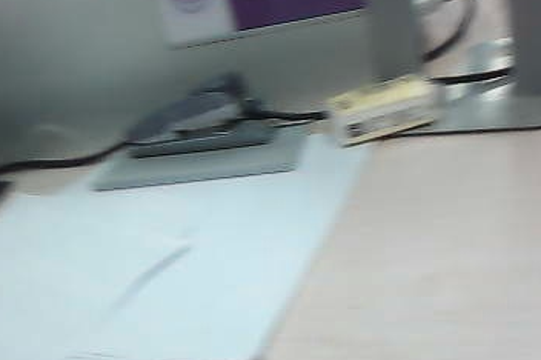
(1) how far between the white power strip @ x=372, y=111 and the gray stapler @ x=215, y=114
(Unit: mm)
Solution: Approximately 139 millimetres
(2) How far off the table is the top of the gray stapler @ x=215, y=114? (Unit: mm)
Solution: Approximately 52 millimetres
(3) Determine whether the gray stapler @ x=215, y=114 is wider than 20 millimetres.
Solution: Yes
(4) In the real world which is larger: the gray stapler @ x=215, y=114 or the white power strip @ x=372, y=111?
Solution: The gray stapler
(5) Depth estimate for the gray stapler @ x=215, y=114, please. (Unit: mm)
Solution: Approximately 600 millimetres
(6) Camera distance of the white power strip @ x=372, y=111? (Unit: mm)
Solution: Approximately 542 millimetres
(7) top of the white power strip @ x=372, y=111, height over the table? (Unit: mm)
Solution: Approximately 32 millimetres
